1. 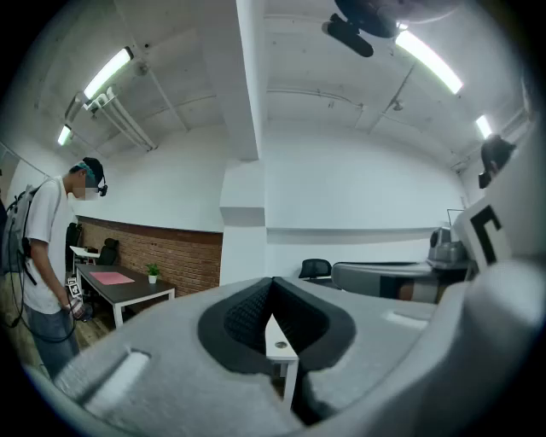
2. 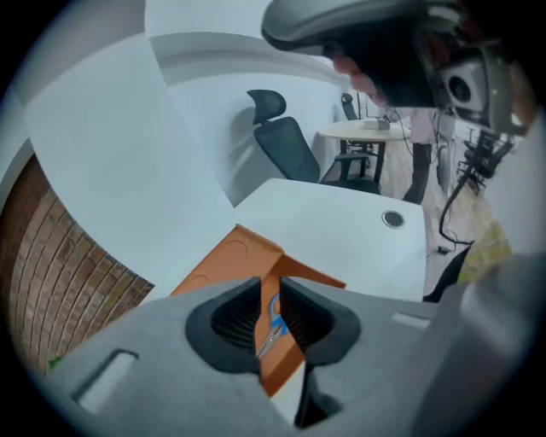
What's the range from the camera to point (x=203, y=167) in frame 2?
0.37m
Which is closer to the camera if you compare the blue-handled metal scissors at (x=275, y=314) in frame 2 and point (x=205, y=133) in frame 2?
the blue-handled metal scissors at (x=275, y=314) in frame 2
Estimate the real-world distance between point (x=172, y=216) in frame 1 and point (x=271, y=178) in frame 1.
1.25m
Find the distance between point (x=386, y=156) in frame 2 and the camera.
1.61m
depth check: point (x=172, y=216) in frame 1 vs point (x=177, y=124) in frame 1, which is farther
point (x=177, y=124) in frame 1
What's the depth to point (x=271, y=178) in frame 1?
1.34m
